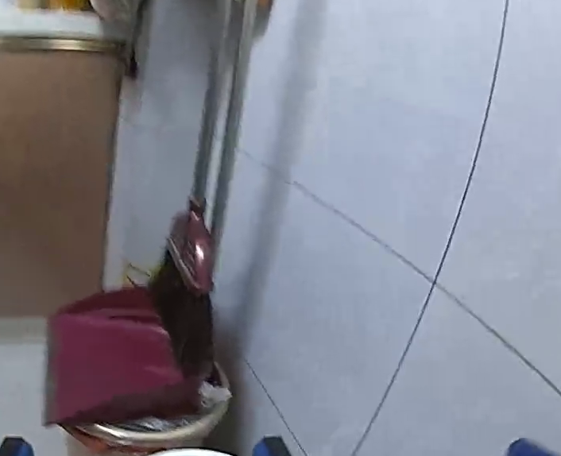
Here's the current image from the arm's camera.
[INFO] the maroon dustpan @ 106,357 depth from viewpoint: 26.8in
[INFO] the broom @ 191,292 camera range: 23.6in
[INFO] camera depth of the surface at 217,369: 30.1in
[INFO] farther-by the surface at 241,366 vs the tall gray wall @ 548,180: 17.5in
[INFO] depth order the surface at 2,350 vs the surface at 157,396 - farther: the surface at 2,350
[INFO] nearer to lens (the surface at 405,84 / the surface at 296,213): the surface at 405,84
